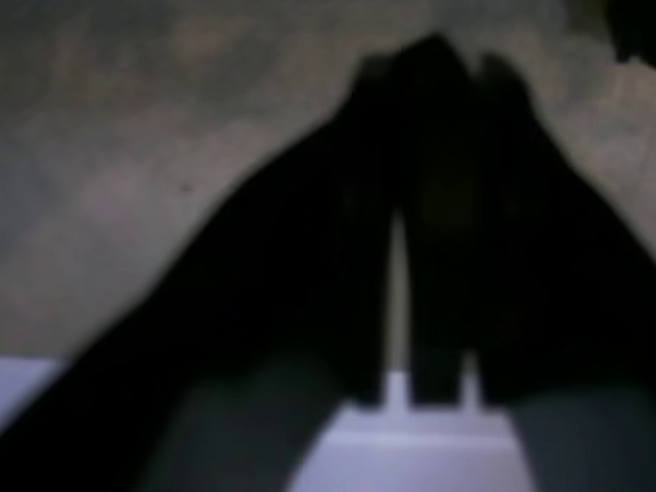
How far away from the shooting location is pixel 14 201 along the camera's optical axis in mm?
961

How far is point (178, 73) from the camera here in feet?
2.597

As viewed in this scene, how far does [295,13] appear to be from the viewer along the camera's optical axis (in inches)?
28.40

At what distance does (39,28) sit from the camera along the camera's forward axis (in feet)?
2.545

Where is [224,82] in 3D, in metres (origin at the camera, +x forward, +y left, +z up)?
(0.793, 0.095, 0.155)

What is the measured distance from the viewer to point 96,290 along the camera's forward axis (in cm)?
106.5

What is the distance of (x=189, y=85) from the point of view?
0.803 metres

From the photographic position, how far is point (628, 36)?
0.641 m

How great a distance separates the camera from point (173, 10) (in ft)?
2.427

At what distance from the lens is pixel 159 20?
75.1 cm

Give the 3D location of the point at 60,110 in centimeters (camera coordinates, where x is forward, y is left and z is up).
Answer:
(85.1, 26.0, 13.6)

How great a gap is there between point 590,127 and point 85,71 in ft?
1.576

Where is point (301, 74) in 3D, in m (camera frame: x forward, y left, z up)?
(0.774, 0.023, 0.160)
